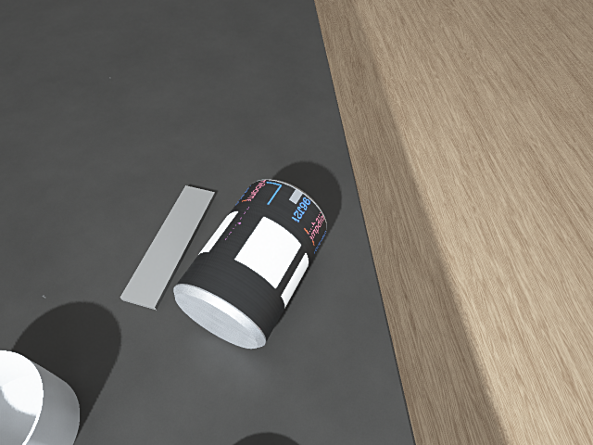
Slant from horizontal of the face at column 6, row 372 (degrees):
89
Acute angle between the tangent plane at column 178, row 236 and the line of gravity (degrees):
90
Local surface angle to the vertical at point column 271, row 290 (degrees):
37
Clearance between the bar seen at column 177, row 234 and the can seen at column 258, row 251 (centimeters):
3.2
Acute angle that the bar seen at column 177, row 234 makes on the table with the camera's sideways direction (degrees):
74
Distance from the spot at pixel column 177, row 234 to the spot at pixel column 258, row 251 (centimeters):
11.9
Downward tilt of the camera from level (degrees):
54
